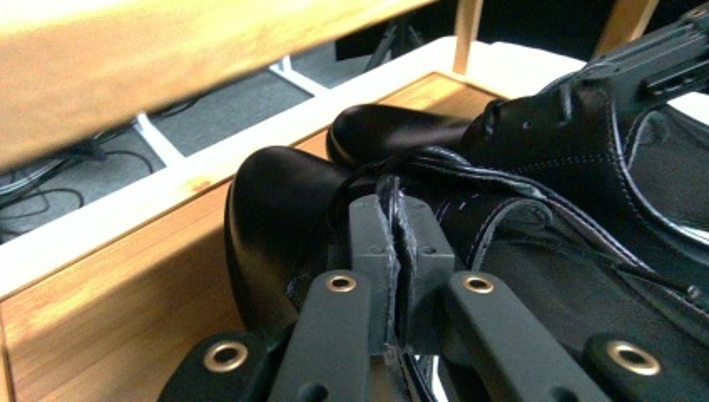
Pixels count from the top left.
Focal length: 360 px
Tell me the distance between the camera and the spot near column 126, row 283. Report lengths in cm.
The spot near column 126, row 283 sits about 24.0 cm away.
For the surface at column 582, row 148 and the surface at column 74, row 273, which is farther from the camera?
Farther: the surface at column 74, row 273
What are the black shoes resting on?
a wooden shelf
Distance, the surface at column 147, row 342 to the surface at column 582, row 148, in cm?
It's about 24.1 cm.
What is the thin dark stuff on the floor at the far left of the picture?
Those are black cables lying on the grey floor.
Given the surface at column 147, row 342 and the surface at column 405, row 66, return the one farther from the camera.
The surface at column 405, row 66, I'd say.
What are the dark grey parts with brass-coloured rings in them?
They're the fingers of the gripper.
